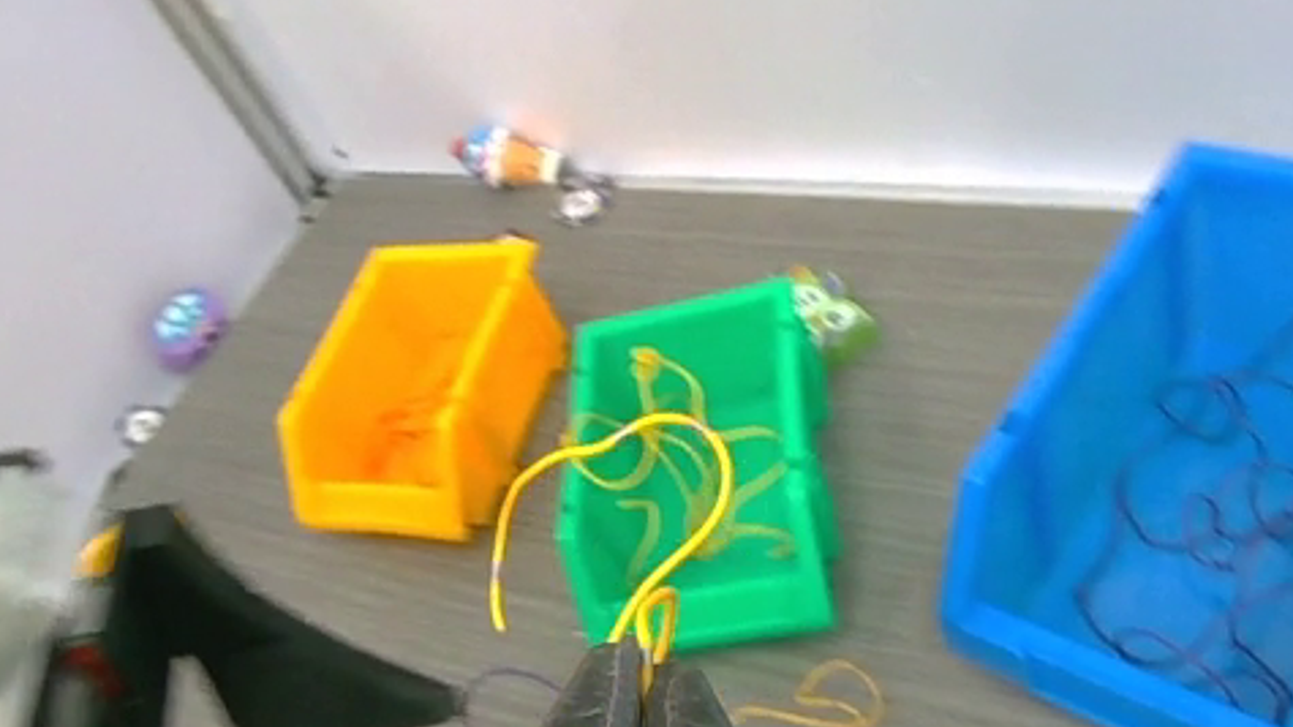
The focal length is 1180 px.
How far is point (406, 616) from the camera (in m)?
0.67
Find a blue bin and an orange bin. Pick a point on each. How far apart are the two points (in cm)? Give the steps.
Blue bin: pixel (1256, 401), depth ~ 56.2 cm
Orange bin: pixel (406, 417), depth ~ 75.9 cm
Offset in the image plane ~ 45.0 cm
Depth offset = 75.9 - 56.2 = 19.7 cm
Distance = sqrt(offset in the image plane**2 + depth offset**2) = sqrt(45.0**2 + 19.7**2) = 49.1 cm
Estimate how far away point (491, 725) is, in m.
0.61
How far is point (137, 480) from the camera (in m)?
0.83
